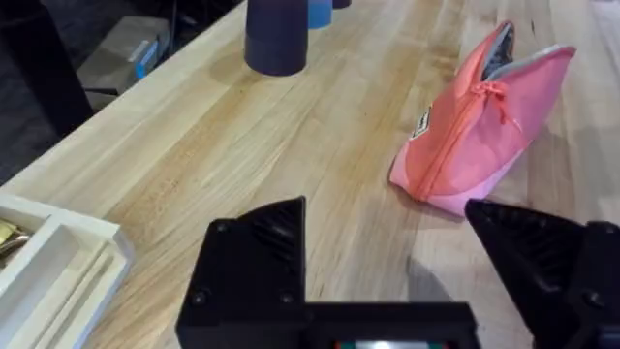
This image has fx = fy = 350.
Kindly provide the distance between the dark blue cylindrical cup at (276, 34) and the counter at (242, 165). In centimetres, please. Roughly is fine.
16 cm
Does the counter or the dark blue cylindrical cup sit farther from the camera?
the dark blue cylindrical cup
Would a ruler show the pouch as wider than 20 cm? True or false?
false
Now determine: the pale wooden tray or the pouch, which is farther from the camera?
the pouch
